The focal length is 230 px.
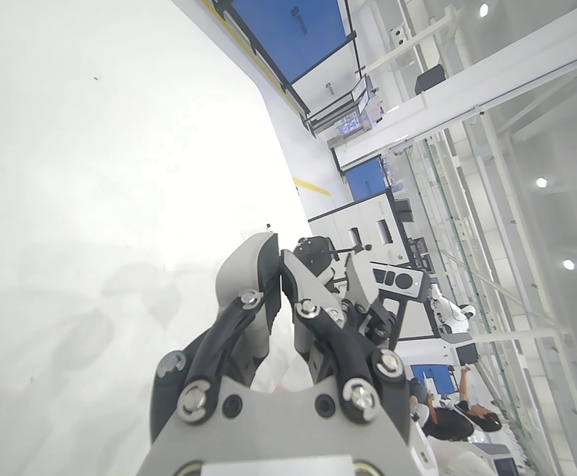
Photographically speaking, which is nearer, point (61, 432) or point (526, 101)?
point (61, 432)

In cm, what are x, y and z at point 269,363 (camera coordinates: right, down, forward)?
(-2.4, 15.6, 26.4)

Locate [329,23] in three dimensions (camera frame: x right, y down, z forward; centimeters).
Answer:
(37.6, -201.7, 217.9)

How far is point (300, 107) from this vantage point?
127.17 inches

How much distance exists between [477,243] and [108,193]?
536.0 centimetres

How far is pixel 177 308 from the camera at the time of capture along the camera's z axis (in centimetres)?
18.7

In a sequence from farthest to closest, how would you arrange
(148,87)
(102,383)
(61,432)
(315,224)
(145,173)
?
(315,224) > (148,87) > (145,173) > (102,383) > (61,432)

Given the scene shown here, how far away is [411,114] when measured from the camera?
3.52 m

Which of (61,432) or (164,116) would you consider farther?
(164,116)

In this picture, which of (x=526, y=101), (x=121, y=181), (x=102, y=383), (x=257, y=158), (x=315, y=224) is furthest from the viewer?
(x=526, y=101)

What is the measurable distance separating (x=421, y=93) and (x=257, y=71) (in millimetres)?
2568

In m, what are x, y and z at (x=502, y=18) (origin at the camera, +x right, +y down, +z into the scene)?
(2.608, -2.686, 2.768)

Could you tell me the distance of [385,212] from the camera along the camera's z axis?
105.4 centimetres

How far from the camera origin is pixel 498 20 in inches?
111.89

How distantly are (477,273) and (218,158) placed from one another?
5.29 metres

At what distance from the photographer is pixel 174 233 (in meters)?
0.21

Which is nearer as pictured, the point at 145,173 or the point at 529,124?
the point at 145,173

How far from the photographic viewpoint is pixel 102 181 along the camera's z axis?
6.71 inches

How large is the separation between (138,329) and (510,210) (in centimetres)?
505.7

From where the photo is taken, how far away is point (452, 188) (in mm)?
4229

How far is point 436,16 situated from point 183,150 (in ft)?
16.51

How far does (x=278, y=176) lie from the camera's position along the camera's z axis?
1.626 feet

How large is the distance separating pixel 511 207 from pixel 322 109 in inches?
130.91
